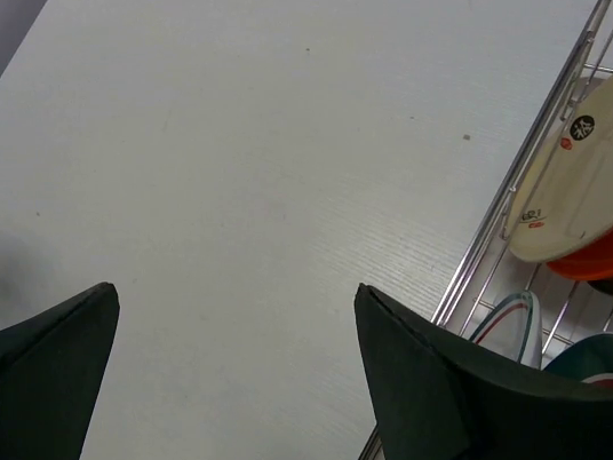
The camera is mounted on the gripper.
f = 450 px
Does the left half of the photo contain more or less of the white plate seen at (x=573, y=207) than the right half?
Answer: less
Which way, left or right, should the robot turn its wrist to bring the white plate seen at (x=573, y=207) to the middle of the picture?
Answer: right
